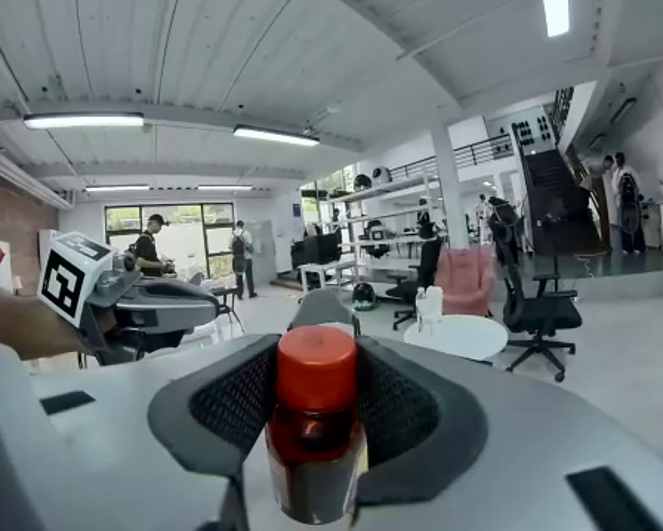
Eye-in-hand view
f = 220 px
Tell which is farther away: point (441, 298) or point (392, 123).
point (392, 123)
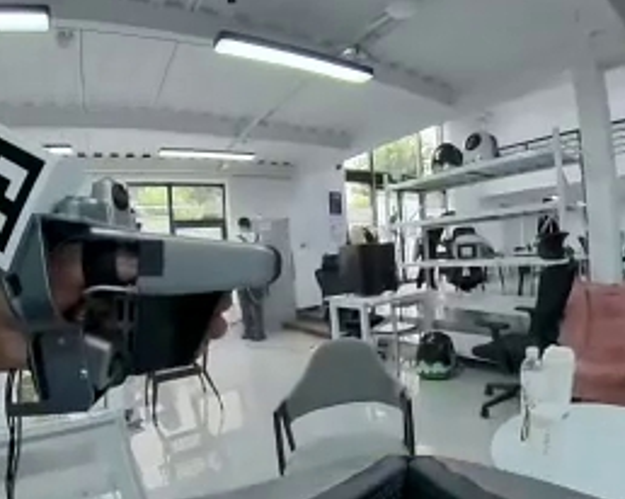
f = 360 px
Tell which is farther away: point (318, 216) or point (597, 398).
point (318, 216)
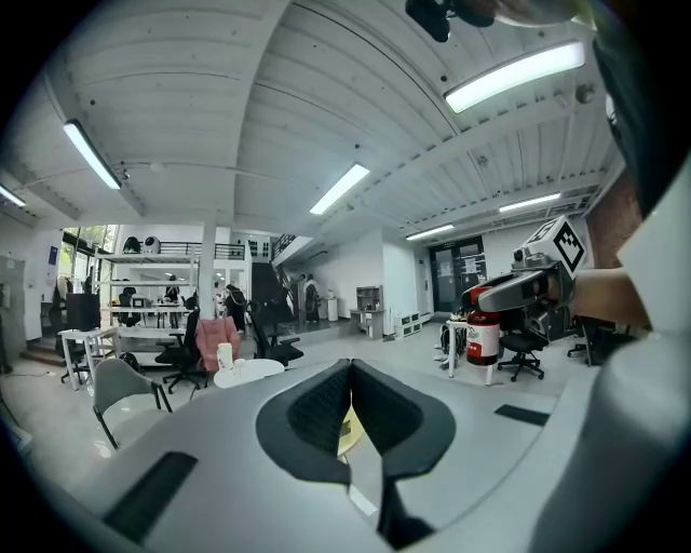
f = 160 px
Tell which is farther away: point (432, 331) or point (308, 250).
point (308, 250)
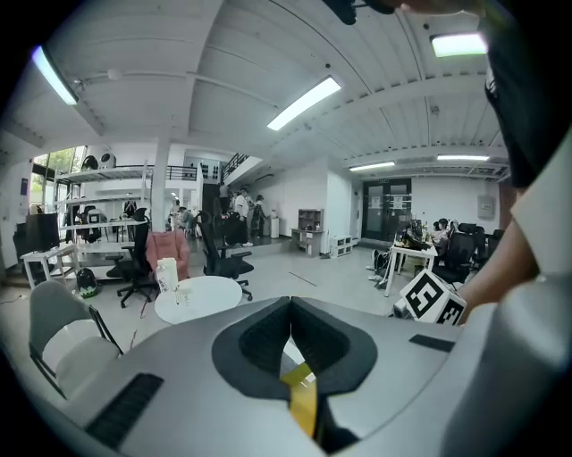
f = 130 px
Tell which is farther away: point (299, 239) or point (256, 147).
point (299, 239)
